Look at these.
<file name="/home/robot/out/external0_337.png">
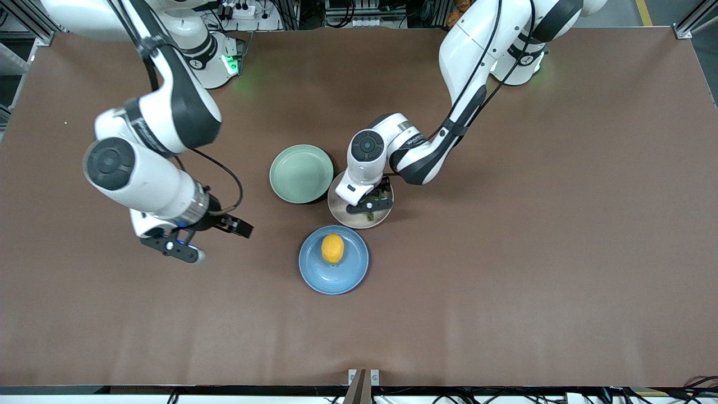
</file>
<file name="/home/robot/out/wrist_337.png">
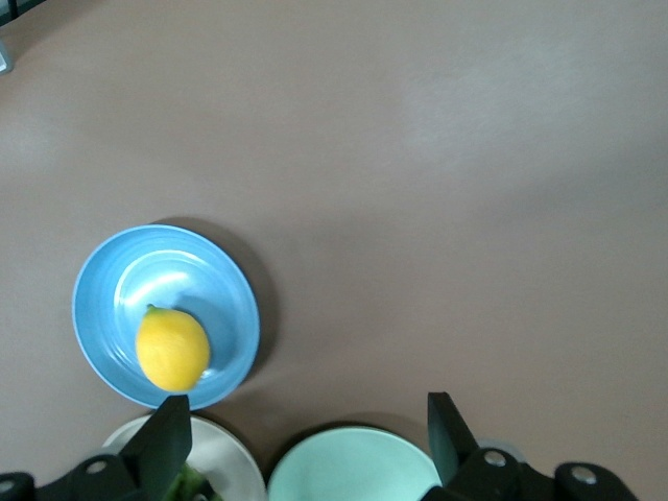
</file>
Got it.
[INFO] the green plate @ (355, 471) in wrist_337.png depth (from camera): 17.4in
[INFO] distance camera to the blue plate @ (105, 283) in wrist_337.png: 16.6in
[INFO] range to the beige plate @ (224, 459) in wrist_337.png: 17.6in
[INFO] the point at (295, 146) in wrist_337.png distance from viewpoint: 15.3in
